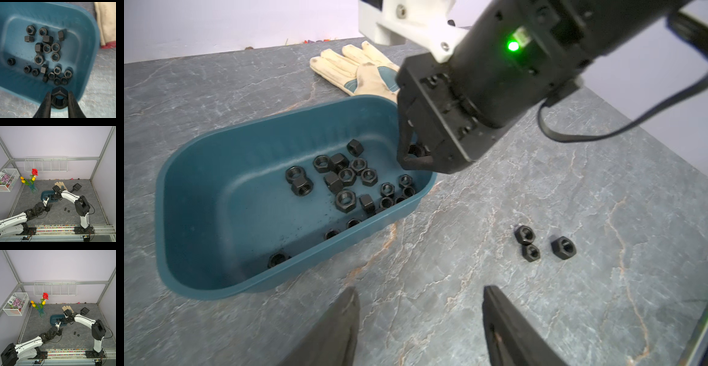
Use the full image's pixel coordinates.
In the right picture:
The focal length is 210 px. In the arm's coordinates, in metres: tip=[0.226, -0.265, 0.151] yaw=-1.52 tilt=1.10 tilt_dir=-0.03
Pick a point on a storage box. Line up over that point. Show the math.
Storage box: at (218, 206)
Going straight down, the gripper lands at: (397, 318)
Gap right in the image ≈ -0.204 m
Gap up in the image ≈ 0.097 m
Image right, in the arm's axes = (cos(yaw), sin(yaw)) = (cos(-1.52), sin(-1.52)) = (0.051, -0.999)
Image up, in the arm's axes = (-sin(yaw), cos(yaw)) = (0.999, 0.051)
Move = gap right · image right + gap up · image up = -0.204 · (0.051, -0.999) + 0.097 · (0.999, 0.051) = (0.086, 0.209) m
New position = tip + move = (0.226, -0.265) + (0.086, 0.209) = (0.312, -0.056) m
Distance to move = √(0.086² + 0.209²) = 0.226 m
Lined up before the move (within 0.02 m)? 0.226 ≥ 0.02, so no
